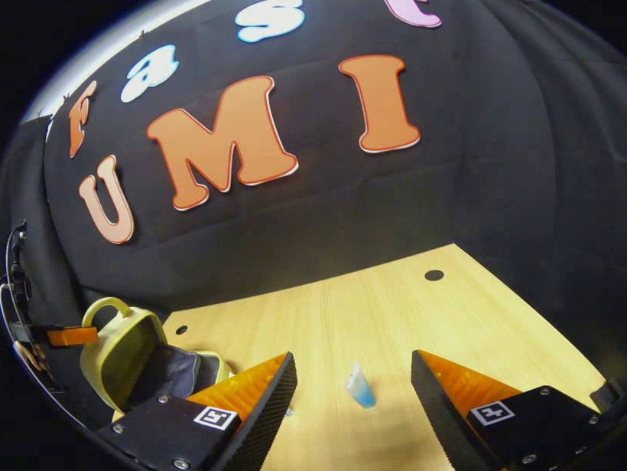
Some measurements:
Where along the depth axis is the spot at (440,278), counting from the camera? 55.5 cm.
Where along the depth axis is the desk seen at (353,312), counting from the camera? 55.5 cm.
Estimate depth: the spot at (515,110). 41.8 cm.
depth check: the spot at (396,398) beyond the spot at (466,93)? No.
